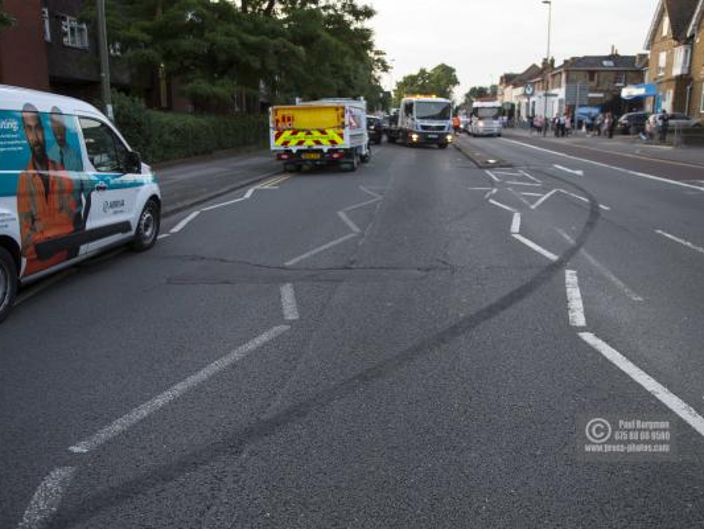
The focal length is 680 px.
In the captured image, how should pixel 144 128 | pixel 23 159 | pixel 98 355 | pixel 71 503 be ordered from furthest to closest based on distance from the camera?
pixel 144 128, pixel 23 159, pixel 98 355, pixel 71 503

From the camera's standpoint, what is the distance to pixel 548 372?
4.79m

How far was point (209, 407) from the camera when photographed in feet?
14.1

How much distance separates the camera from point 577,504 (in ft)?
10.5

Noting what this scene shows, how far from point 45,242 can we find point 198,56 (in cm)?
2168

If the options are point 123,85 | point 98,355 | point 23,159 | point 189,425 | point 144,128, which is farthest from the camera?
point 123,85

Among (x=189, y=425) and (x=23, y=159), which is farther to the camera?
(x=23, y=159)

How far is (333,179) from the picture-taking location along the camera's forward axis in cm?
1980

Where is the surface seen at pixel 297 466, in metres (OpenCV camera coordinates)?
(-0.28, 1.06, 3.57)

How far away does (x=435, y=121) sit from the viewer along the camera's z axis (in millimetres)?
38015

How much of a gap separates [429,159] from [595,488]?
25.8 metres

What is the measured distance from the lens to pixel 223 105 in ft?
103

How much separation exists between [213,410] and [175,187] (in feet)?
44.7

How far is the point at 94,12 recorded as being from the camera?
2353 cm

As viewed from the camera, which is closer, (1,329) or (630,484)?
(630,484)

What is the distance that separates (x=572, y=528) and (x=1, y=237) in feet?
17.9

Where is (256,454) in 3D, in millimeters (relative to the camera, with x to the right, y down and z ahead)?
(-517, 1030, 3699)

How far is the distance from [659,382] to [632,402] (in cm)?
44

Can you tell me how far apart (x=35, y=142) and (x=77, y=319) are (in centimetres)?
189

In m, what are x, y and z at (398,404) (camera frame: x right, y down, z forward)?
(0.29, 0.88, 4.31)

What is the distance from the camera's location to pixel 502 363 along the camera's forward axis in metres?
4.98

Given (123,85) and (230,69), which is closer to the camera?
(230,69)

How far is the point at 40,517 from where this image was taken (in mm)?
3141
